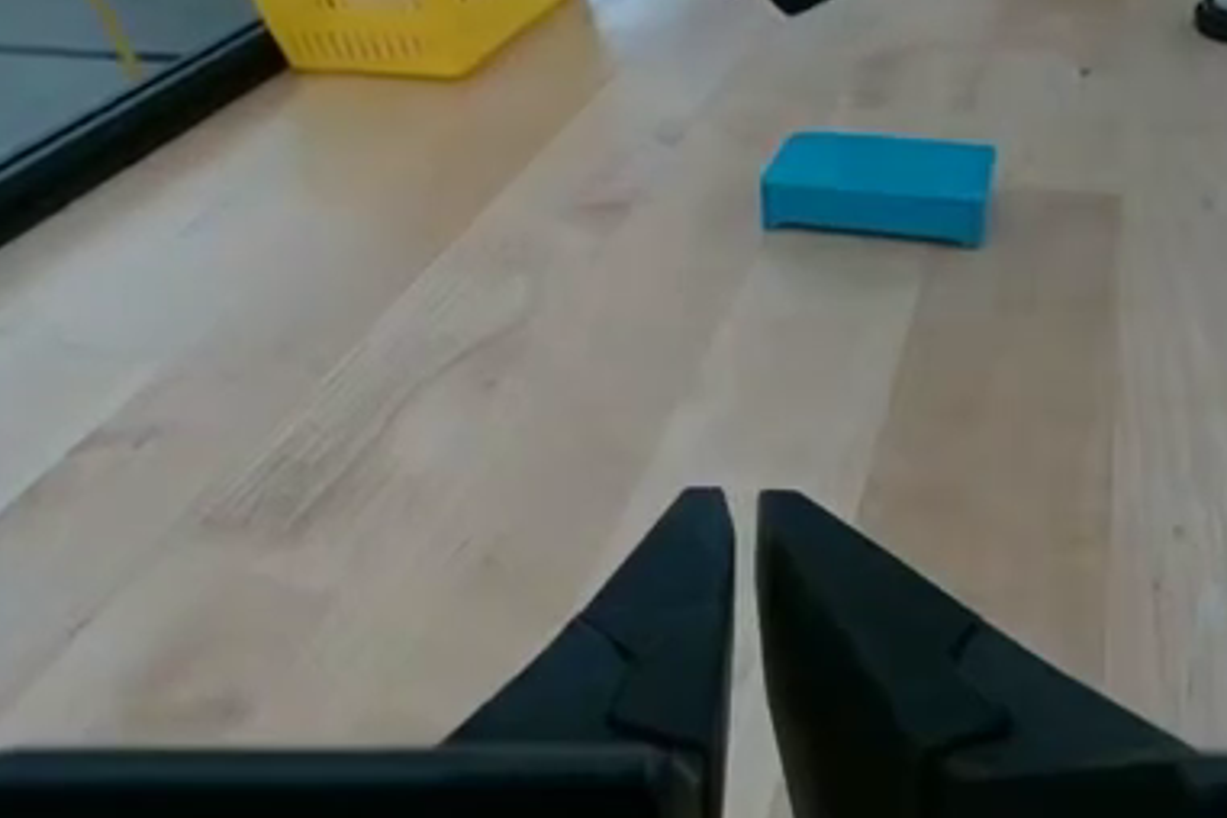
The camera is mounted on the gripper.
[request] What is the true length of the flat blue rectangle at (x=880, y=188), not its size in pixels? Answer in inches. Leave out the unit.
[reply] 2.5
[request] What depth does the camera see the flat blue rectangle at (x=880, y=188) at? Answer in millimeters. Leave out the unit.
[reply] 288
